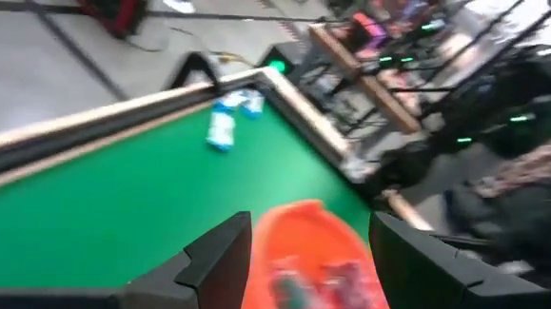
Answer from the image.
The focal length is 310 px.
Q: how far ahead along the gripper direction is the orange bucket located at (308, 277)
A: 191 millimeters.
Q: In the tool frame, what's the up-or-down component of the offset to the orange bucket located at (308, 277) from the tool axis?
A: 173 millimeters down.
